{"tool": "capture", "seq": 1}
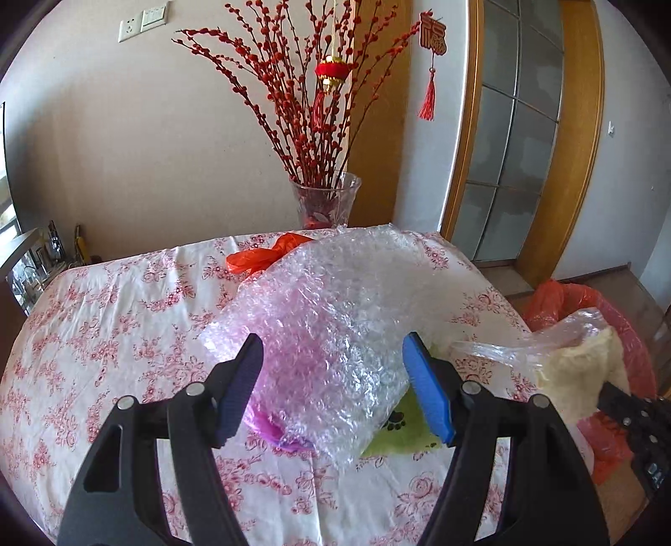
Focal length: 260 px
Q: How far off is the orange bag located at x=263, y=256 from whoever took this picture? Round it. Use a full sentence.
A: From the lens, the orange bag located at x=263, y=256 is about 23 centimetres away.
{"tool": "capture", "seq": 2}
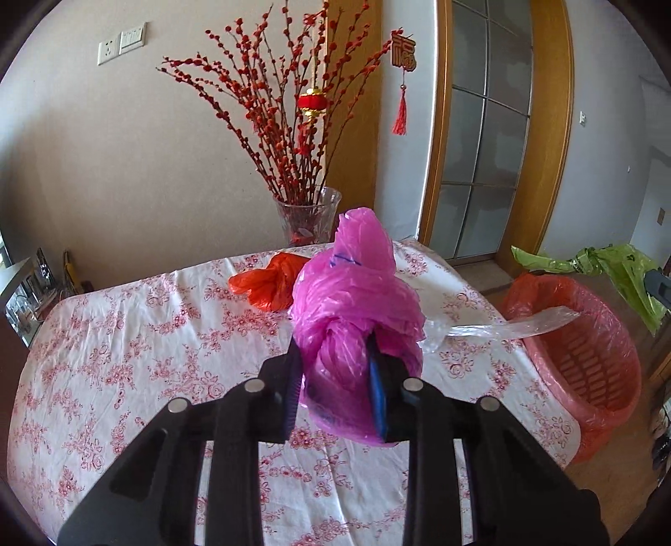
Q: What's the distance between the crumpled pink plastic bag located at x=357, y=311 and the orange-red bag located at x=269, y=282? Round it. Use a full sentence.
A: Between the crumpled pink plastic bag located at x=357, y=311 and the orange-red bag located at x=269, y=282, the distance is 17 centimetres.
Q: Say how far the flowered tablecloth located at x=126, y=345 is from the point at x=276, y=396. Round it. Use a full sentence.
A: distance from the flowered tablecloth located at x=126, y=345 to the point at x=276, y=396 is roughly 27 centimetres
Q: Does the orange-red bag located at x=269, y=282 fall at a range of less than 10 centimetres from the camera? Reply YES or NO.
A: NO
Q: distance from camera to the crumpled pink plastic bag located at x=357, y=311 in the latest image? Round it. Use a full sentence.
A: The crumpled pink plastic bag located at x=357, y=311 in the latest image has a depth from the camera of 10 centimetres.
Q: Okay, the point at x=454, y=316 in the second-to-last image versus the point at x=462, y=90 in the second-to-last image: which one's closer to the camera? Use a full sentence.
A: Of the two, the point at x=454, y=316 in the second-to-last image and the point at x=462, y=90 in the second-to-last image, the one nearest the camera is the point at x=454, y=316 in the second-to-last image.
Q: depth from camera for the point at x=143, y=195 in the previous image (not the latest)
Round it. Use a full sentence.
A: The estimated depth of the point at x=143, y=195 in the previous image (not the latest) from the camera is 61 centimetres.
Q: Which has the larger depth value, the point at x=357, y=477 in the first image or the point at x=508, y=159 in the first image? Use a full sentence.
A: Measured from the camera, the farther of the point at x=357, y=477 in the first image and the point at x=508, y=159 in the first image is the point at x=508, y=159 in the first image.
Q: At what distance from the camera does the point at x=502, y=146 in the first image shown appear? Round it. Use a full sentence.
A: The range from the camera to the point at x=502, y=146 in the first image shown is 98 centimetres.
